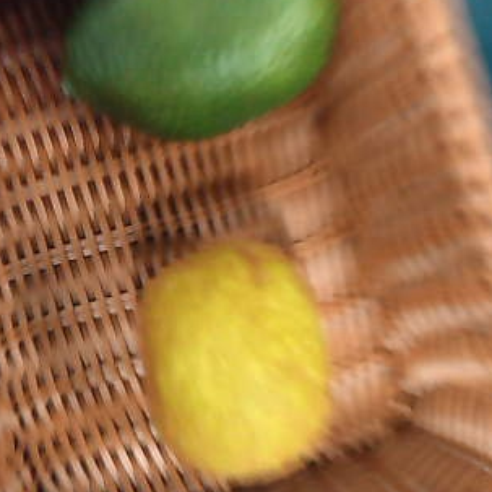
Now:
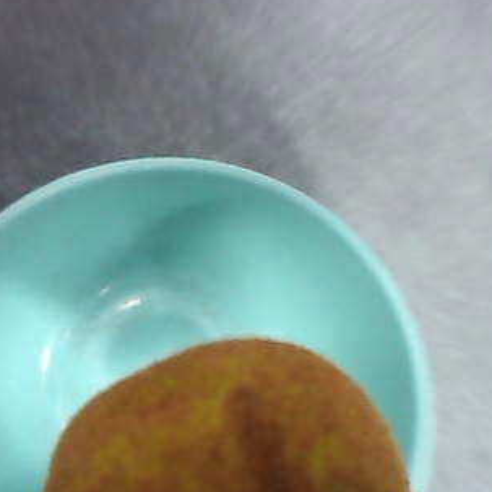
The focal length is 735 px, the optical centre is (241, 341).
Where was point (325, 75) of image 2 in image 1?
out of view
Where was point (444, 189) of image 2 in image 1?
out of view
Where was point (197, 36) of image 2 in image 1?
out of view
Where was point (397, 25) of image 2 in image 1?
out of view
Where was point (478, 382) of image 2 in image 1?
out of view
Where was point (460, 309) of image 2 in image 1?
out of view
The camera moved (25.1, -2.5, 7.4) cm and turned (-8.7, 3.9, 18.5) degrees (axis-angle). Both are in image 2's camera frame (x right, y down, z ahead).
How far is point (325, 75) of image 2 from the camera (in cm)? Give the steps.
Match in image 1: out of view, so can't triangulate
Depth by eye: about 21.9 cm
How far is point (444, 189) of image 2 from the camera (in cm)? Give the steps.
Match in image 1: out of view, so can't triangulate
Depth by eye: about 22.8 cm
